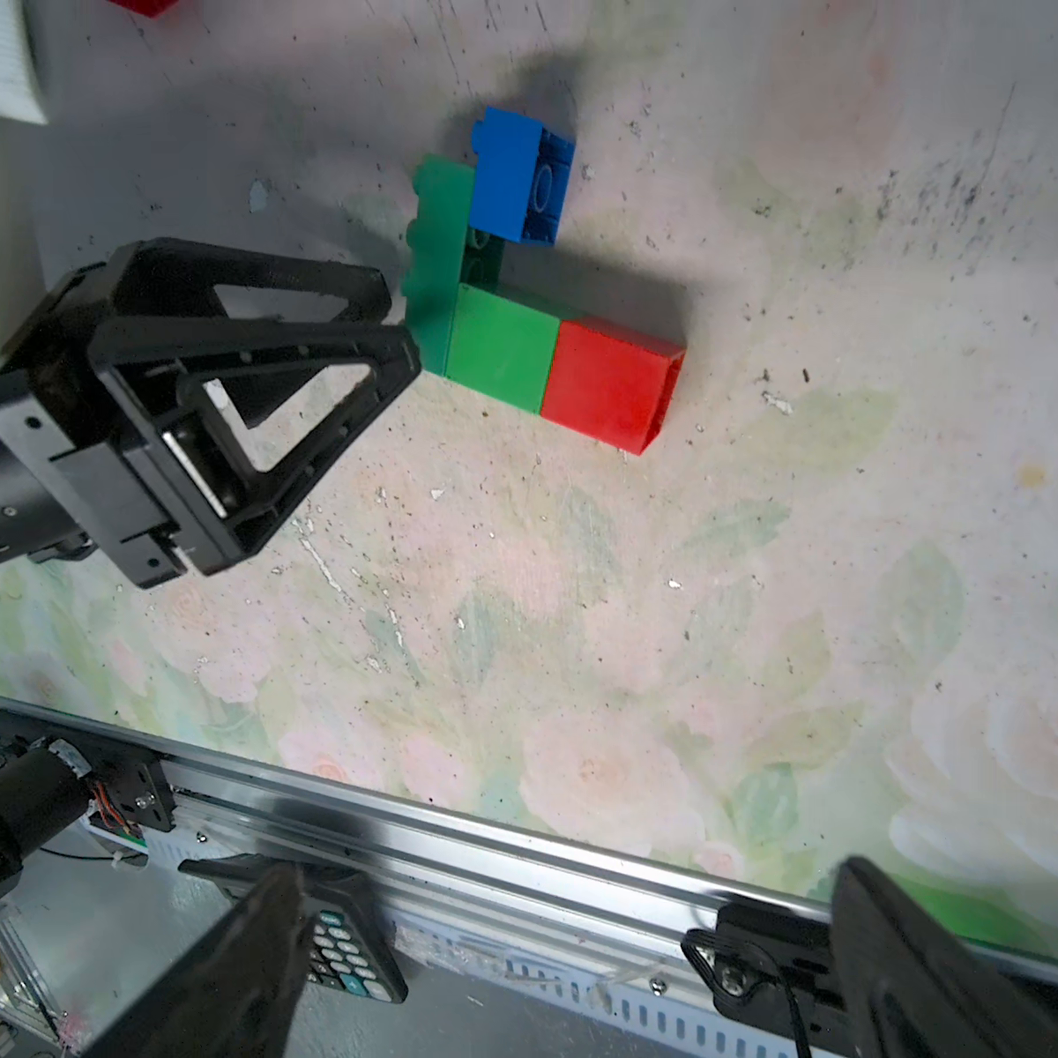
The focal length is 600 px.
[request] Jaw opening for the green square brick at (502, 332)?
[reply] Roughly 3.8 centimeters
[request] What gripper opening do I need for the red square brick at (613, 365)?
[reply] Roughly 4.1 centimeters
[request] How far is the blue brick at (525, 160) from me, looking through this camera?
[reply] Roughly 18.5 centimeters
